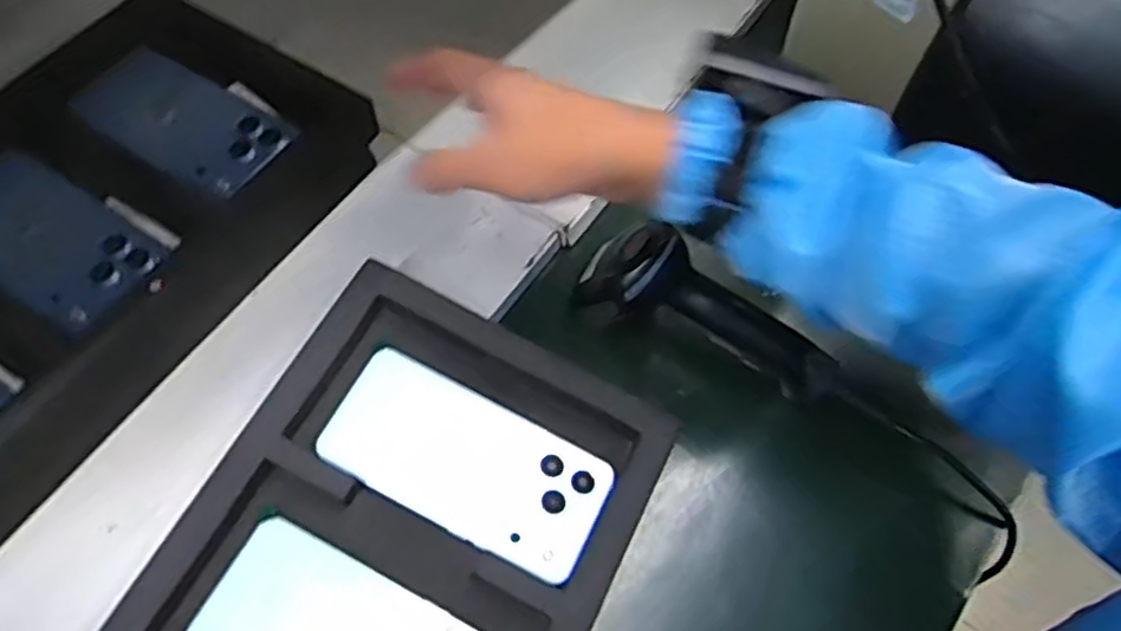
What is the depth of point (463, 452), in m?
0.421
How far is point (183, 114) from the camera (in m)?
0.497
